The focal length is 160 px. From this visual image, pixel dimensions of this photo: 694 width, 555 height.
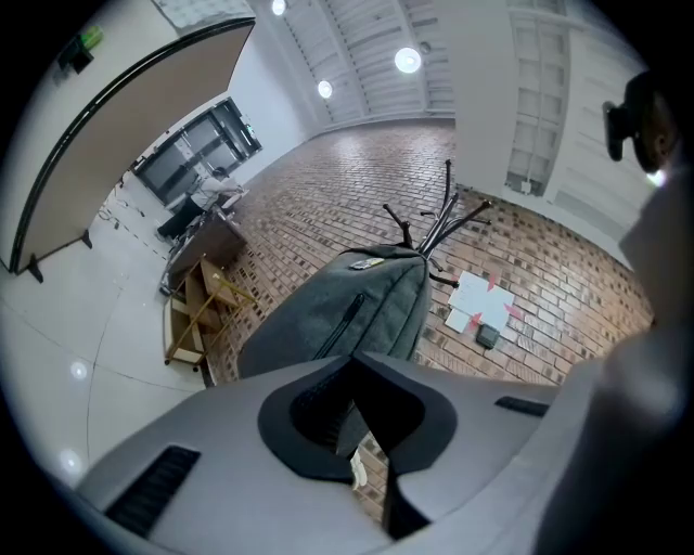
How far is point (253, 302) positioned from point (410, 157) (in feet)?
7.079

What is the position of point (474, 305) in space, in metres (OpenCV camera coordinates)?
(0.588, 0.136, 0.649)

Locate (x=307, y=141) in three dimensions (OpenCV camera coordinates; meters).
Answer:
(-1.247, -4.094, 4.052)

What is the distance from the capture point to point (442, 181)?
1.176 m

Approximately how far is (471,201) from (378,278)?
1.239 m

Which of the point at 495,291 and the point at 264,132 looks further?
the point at 264,132

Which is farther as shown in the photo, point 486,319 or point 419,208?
point 419,208

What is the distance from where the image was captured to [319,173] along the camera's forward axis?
2039 millimetres

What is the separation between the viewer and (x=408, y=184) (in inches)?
50.48

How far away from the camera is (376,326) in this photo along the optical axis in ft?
0.702

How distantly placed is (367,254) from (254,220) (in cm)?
211.4

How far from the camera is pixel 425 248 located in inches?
17.30

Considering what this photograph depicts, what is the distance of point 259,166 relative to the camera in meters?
3.606

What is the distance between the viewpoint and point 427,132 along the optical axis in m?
1.939

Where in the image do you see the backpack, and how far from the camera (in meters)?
(336, 315), 0.234 meters

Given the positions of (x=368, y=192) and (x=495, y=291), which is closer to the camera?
(x=495, y=291)

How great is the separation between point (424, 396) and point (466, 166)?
60.17 inches

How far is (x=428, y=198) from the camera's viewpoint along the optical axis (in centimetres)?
111.4
